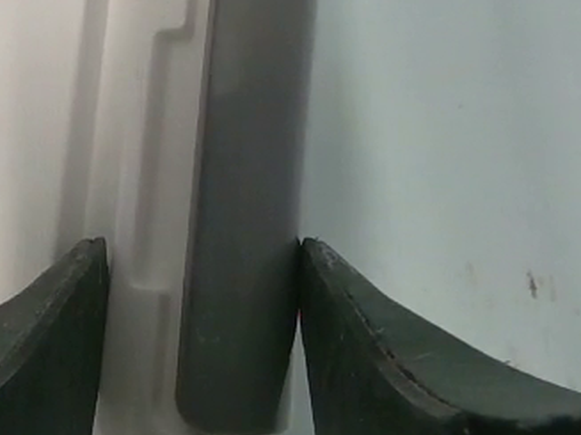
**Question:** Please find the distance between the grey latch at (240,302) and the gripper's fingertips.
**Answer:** My estimate: 1.7 centimetres.

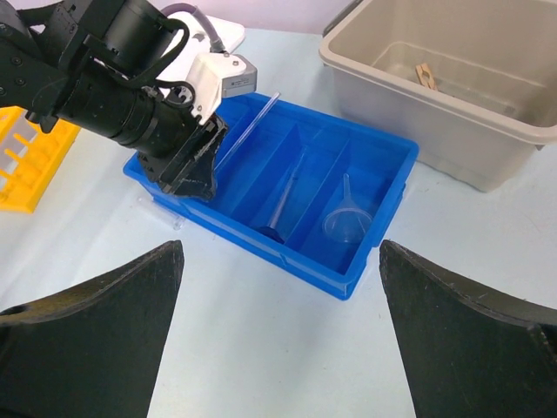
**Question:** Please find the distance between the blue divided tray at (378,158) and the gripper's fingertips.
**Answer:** My estimate: 34.5 centimetres.

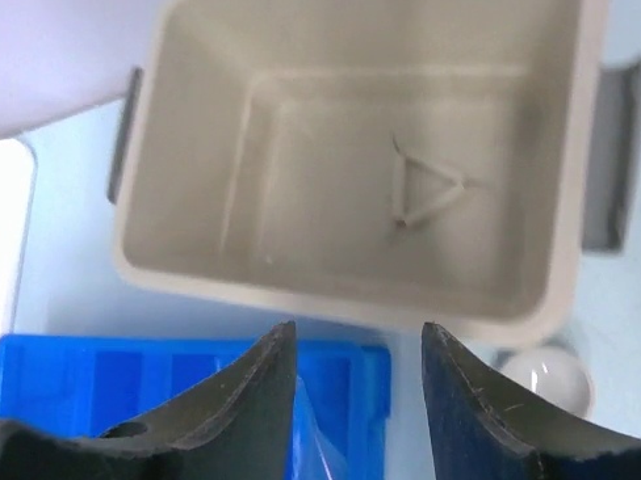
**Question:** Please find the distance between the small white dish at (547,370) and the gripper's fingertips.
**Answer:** My estimate: 26.9 centimetres.

